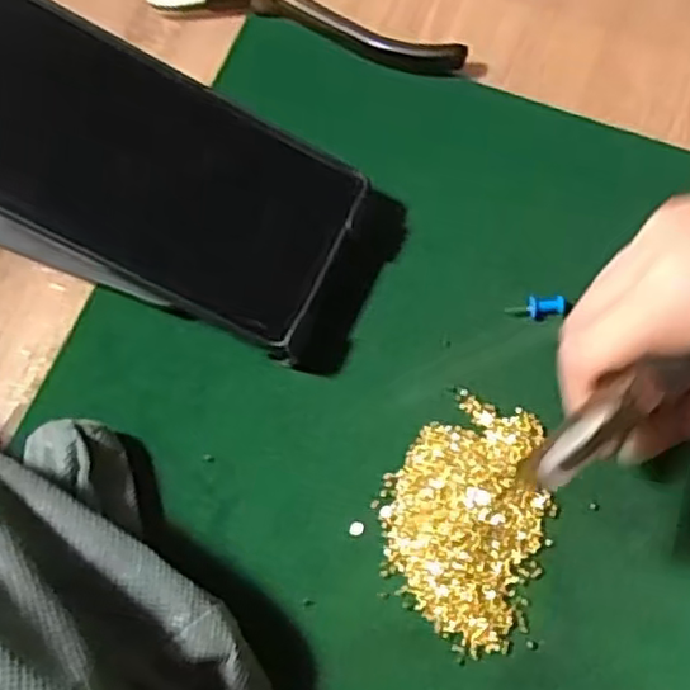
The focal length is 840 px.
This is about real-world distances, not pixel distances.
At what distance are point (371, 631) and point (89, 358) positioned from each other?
0.500 ft

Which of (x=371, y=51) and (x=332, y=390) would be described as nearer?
(x=332, y=390)

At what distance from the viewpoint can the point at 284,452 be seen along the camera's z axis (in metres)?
0.311

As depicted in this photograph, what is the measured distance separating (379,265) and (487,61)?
0.337ft

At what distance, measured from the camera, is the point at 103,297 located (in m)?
0.349

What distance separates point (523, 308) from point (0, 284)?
0.678 feet

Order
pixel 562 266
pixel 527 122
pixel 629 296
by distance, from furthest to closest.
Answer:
pixel 527 122
pixel 562 266
pixel 629 296

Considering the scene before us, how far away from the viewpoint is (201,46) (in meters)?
0.393

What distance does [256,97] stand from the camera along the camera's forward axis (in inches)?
15.03

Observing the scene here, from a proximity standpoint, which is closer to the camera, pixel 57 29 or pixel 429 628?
pixel 429 628

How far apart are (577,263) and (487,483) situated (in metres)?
0.093

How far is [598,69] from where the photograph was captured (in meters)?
0.355

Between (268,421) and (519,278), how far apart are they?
0.357ft

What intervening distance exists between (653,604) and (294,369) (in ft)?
0.514

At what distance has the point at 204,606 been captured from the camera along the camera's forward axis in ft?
0.850

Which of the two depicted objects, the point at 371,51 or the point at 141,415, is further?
the point at 371,51

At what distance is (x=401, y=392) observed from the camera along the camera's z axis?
313mm

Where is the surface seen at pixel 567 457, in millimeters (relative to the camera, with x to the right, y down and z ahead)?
(55, 28, 199)

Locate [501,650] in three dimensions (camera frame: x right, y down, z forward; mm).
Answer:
(53, 104, 272)

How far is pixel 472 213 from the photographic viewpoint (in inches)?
13.22

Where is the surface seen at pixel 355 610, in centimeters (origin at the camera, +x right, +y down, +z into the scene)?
(0.4, 9.3, 28.6)

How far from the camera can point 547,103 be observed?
0.355 metres

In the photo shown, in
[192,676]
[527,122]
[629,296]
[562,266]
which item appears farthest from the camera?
[527,122]
